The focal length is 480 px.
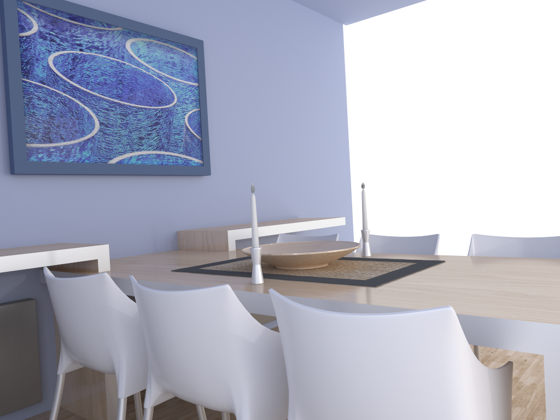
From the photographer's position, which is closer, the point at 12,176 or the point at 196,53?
the point at 12,176

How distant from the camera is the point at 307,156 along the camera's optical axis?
4249 mm

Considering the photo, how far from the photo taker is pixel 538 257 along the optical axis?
215 cm

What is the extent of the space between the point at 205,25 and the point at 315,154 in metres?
1.51

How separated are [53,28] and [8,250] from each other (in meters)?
1.15

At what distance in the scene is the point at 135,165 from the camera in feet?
9.22

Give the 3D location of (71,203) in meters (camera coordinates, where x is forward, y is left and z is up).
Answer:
(2.58, 1.11, 0.04)

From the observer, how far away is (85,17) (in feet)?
8.53

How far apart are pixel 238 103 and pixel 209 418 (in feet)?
7.24

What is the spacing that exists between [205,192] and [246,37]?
1274mm

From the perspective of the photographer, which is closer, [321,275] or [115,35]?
[321,275]

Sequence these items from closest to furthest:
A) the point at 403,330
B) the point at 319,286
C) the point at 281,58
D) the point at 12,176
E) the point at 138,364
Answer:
the point at 403,330
the point at 319,286
the point at 138,364
the point at 12,176
the point at 281,58

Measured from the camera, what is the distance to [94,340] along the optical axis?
1.67 m

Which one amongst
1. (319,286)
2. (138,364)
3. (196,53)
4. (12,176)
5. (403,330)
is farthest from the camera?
(196,53)

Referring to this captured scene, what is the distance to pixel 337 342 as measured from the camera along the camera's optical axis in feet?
3.19

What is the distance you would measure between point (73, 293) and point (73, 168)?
1064 millimetres

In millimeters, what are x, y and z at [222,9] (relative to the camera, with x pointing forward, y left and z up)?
(3496, 412, 1449)

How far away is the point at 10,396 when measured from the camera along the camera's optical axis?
7.37 ft

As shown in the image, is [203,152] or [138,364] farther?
[203,152]

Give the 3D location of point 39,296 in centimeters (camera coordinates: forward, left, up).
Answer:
(244, 121, -43)

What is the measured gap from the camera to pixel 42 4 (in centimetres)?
242

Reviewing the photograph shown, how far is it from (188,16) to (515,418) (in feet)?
9.74

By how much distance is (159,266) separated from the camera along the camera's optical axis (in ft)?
7.58
